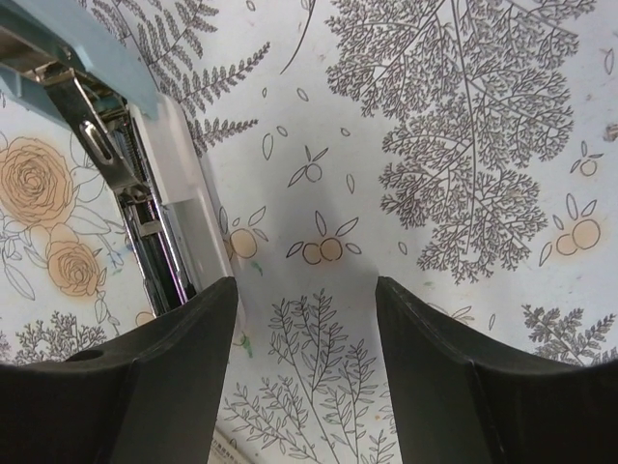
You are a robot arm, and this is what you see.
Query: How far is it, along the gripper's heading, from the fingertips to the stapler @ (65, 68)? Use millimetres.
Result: The stapler @ (65, 68) is 18 millimetres ahead.
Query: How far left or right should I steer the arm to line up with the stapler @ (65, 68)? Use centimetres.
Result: Close to 6.5 centimetres to the left.
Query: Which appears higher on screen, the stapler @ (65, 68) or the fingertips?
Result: In the image, the stapler @ (65, 68) appears higher than the fingertips.
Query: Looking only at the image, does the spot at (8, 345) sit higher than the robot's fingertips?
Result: No.
